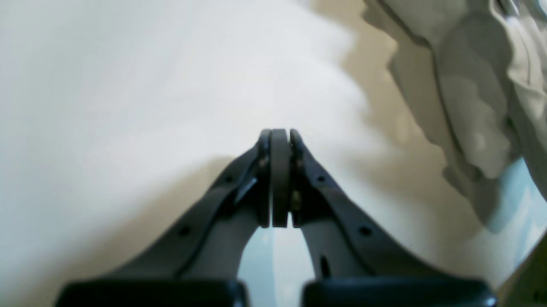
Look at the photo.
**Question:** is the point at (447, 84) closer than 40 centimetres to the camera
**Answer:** yes

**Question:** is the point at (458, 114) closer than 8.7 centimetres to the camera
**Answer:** no

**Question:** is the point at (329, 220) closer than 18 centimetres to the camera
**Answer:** yes

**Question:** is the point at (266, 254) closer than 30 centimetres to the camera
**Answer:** yes

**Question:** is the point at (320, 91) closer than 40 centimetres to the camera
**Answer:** yes

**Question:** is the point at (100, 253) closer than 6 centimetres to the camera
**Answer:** no

